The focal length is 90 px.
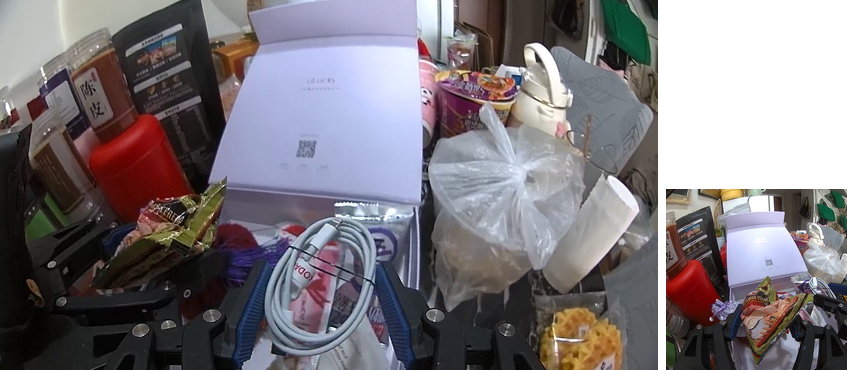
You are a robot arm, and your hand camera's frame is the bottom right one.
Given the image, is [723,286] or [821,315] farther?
[723,286]

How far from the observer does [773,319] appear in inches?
2.55

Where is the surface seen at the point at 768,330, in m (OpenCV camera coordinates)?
(0.010, 0.041, 0.060)

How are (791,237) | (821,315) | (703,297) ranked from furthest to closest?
(791,237), (821,315), (703,297)

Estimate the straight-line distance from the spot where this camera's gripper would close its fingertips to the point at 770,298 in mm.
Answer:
26

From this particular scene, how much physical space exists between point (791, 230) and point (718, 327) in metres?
3.426

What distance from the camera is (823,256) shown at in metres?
0.197

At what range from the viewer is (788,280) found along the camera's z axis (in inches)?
8.69

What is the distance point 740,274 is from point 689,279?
0.125 meters

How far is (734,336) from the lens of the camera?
6.9 centimetres

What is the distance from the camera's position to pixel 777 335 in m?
0.059

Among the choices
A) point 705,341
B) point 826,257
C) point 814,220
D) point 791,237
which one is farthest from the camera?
point 814,220

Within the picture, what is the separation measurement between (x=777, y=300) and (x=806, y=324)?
3.9 centimetres

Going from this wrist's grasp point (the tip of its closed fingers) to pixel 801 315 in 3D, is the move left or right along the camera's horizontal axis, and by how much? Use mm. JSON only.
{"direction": "right", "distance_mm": 81}

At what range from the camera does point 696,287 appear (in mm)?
122

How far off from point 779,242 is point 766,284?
0.185 metres

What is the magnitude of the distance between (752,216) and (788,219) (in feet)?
10.809

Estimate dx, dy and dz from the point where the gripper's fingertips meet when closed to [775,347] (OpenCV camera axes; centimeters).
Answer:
(2.8, 10.1, 0.5)

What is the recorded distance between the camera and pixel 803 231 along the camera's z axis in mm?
474

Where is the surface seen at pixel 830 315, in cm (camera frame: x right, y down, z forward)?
(10.7, 5.2, 8.2)

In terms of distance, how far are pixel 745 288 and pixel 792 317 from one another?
157mm

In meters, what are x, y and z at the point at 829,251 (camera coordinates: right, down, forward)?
(0.248, -0.101, 0.203)

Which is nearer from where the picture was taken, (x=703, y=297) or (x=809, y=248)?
(x=703, y=297)

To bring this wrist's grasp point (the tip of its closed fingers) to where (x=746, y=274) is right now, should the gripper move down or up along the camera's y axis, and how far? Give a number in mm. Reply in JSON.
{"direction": "up", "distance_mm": 53}

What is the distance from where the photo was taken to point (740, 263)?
0.726 feet

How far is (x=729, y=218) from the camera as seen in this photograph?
237 millimetres

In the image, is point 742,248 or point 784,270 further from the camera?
point 742,248
